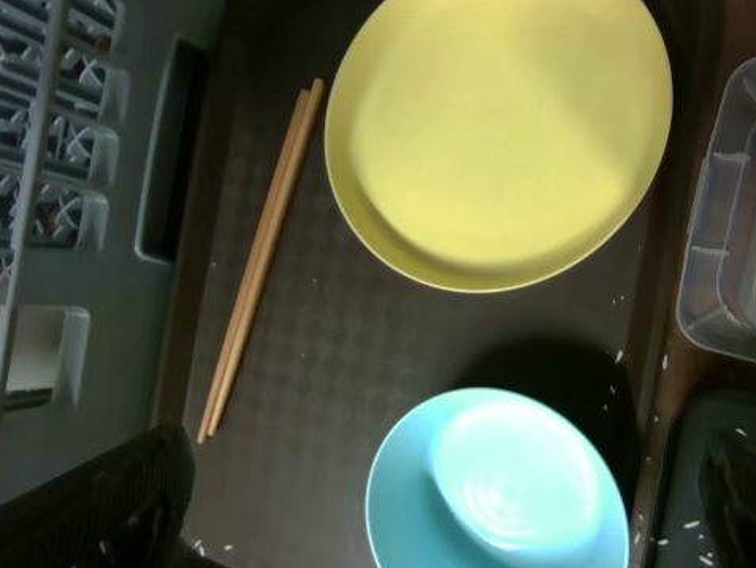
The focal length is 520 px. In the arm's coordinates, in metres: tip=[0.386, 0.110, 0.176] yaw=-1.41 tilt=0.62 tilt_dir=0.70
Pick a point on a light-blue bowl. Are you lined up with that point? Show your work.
Light-blue bowl: pixel (495, 492)
Spot straight below the gripper: (562, 379)
Offset right in the picture ~ -0.035 m
Offset up in the picture ~ -0.060 m
Picture right, in the arm's axes = (cos(yaw), sin(yaw)) = (cos(-1.41), sin(-1.41)) = (0.160, -0.987)
Picture up, in the arm's axes = (-sin(yaw), cos(yaw)) = (0.987, 0.160)
Move = offset right * picture right + offset up * picture up = -0.035 * (0.160, -0.987) + (-0.060) * (0.987, 0.160) = (-0.065, 0.025) m
Target = tip + move = (0.386, 0.110) + (-0.065, 0.025) = (0.321, 0.135) m
Length of the move = sqrt((-0.065)**2 + 0.025**2) = 0.070 m
Lined up (within 0.02 m)? 0.070 >= 0.02, so no
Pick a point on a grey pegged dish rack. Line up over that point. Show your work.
Grey pegged dish rack: pixel (65, 64)
Spot straight below the gripper: (562, 379)
Offset right in the picture ~ -0.255 m
Offset up in the picture ~ 0.170 m
Picture right, in the arm's axes = (cos(yaw), sin(yaw)) = (cos(-1.41), sin(-1.41)) = (0.160, -0.987)
Picture up, in the arm's axes = (-sin(yaw), cos(yaw)) = (0.987, 0.160)
Move = offset right * picture right + offset up * picture up = -0.255 * (0.160, -0.987) + 0.170 * (0.987, 0.160) = (0.127, 0.279) m
Target = tip + move = (0.386, 0.110) + (0.127, 0.279) = (0.513, 0.389) m
Length of the move = sqrt(0.127**2 + 0.279**2) = 0.307 m
Lined up before the move (within 0.02 m)? 0.307 >= 0.02, so no
